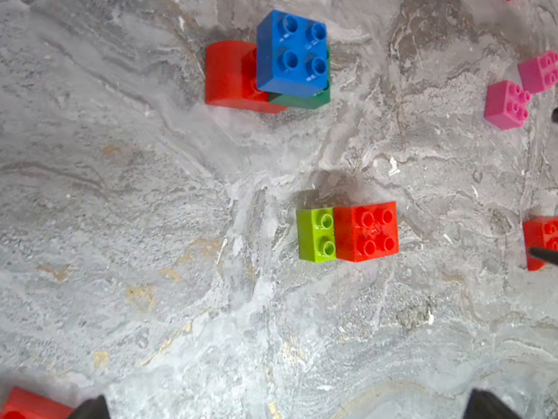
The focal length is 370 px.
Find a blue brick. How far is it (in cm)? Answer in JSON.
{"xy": [291, 37], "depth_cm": 17.9}
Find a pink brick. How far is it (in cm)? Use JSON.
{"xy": [504, 104], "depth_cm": 32.8}
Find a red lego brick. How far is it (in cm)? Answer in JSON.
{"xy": [30, 414], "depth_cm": 15.9}
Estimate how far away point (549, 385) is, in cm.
38.6
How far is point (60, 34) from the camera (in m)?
0.183
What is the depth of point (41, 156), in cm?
17.8
